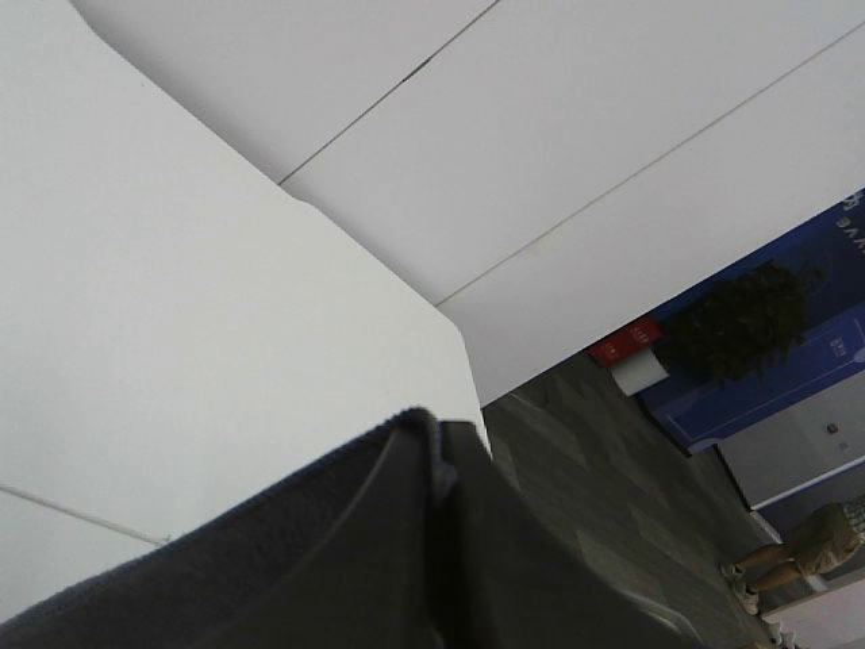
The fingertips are 0.362 m off the tabletop.
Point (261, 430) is 0.000 m above the tabletop.
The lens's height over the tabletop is 0.421 m.
